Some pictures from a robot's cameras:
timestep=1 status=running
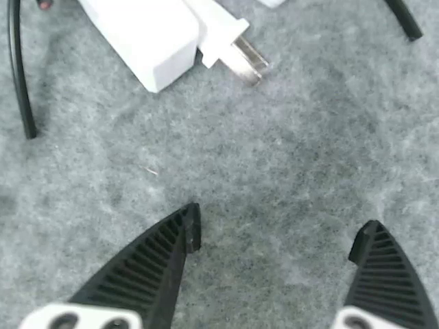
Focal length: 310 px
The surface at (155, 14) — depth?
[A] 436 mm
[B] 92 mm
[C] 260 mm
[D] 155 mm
B
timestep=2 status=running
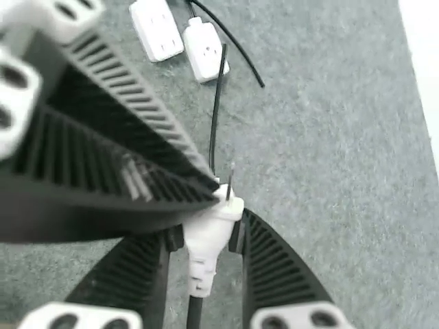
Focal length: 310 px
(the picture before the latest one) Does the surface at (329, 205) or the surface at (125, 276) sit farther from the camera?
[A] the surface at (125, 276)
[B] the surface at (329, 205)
B
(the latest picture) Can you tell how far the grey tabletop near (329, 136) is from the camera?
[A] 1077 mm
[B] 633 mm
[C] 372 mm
C
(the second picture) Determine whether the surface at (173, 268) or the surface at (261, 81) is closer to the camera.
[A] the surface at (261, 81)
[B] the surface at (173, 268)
B
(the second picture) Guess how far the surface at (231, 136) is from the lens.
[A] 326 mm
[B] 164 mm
A
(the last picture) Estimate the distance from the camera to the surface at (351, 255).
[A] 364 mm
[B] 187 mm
A
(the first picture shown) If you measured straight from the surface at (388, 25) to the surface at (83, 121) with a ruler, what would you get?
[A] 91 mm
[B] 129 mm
B
